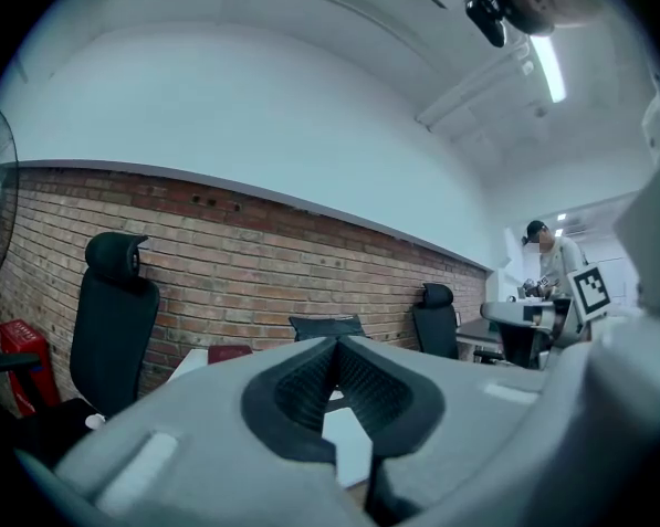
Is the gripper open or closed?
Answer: The gripper looks open, with a gap between its dark fingers.
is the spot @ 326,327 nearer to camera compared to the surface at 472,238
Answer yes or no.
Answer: yes
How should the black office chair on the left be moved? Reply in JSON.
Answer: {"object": "black office chair", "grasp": "hold the backrest firmly", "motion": "push slowly and steadily", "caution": "avoid tipping it or hitting nearby items"}
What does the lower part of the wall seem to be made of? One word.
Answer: Brick
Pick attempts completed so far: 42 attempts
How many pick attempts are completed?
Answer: So far, 42 pick attempts have been completed.
